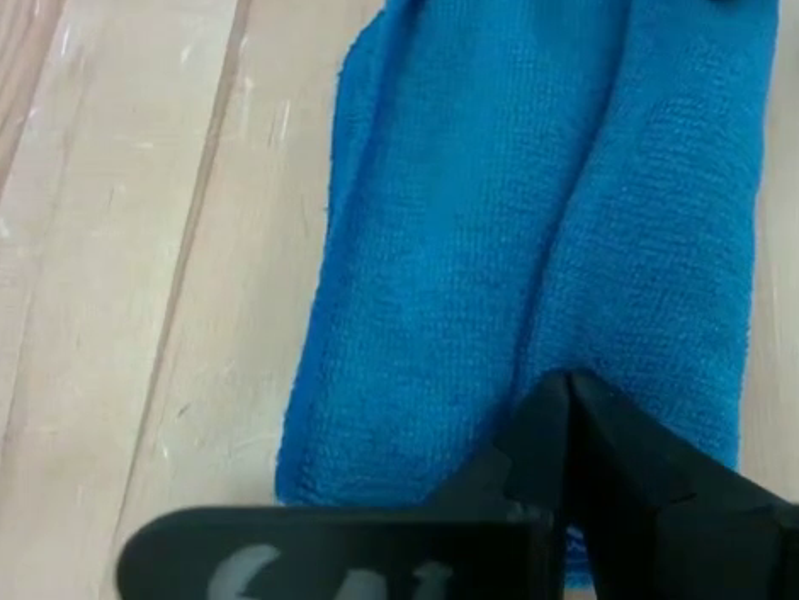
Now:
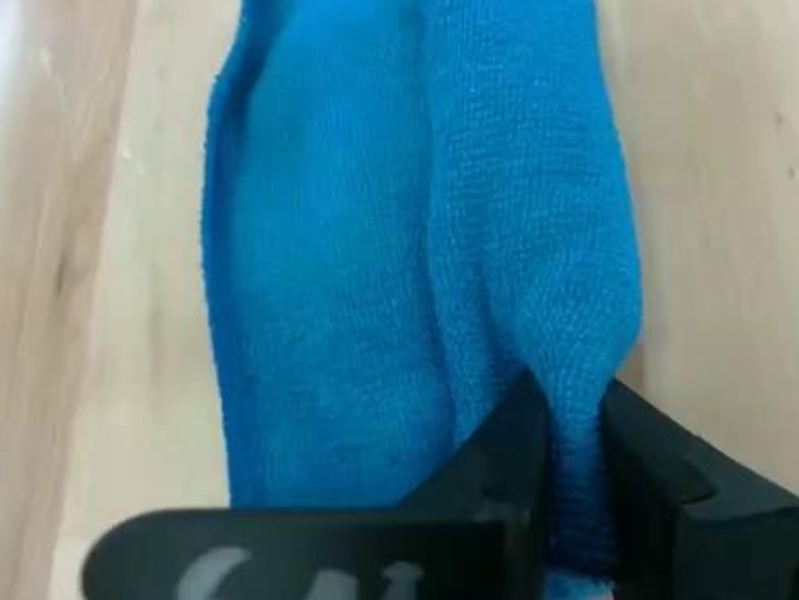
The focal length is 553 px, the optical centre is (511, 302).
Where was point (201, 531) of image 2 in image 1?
on the gripper
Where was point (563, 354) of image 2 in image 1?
moved
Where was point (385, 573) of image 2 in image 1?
on the gripper
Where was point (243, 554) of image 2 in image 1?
on the gripper
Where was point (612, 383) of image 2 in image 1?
on the gripper
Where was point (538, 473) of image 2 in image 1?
on the gripper
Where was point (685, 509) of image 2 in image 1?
on the gripper
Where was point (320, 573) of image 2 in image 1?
on the gripper
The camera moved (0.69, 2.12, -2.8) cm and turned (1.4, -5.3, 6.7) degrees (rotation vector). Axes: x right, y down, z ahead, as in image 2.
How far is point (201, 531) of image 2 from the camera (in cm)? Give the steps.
Match in image 1: it moves with the camera, so can't triangulate
Depth by eye ≈ 3.5 cm
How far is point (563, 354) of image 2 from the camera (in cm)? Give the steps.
Match in image 1: it moved, so can't triangulate
Depth by eye ≈ 10.4 cm
